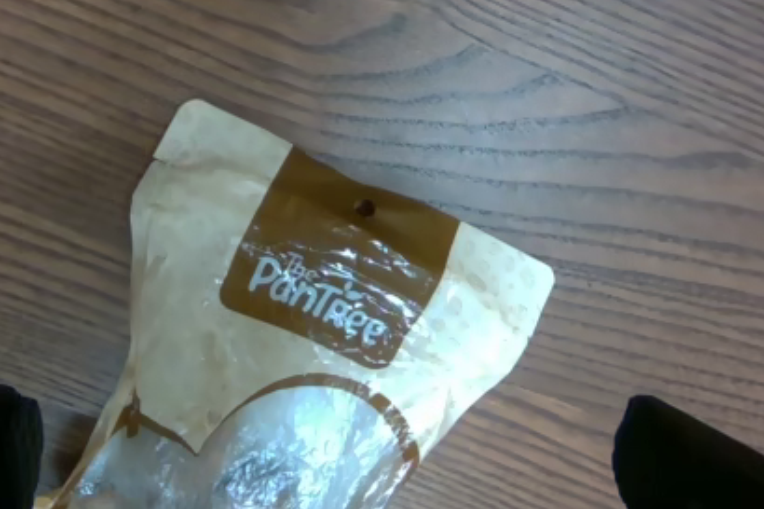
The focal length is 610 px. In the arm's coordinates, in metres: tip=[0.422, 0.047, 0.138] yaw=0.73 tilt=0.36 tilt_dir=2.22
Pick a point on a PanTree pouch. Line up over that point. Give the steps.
PanTree pouch: at (321, 301)
Where the gripper would land: (311, 271)
Gap right in the image: about 0.003 m
Gap up in the image: about -0.011 m
Image right, in the arm's axes = (cos(yaw), sin(yaw)) = (cos(0.73), sin(0.73)) = (0.745, 0.667)
Image up, in the arm's axes = (-sin(yaw), cos(yaw)) = (-0.667, 0.745)
Move = gap right * image right + gap up * image up = 0.003 * (0.745, 0.667) + (-0.011) * (-0.667, 0.745) = (0.010, -0.006) m
Target = tip + move = (0.422, 0.047) + (0.010, -0.006) = (0.432, 0.041) m
Distance to move = sqrt(0.010^2 + (-0.006)^2) = 0.012 m
Lined up already (within 0.02 m)? 0.012 < 0.02, so yes
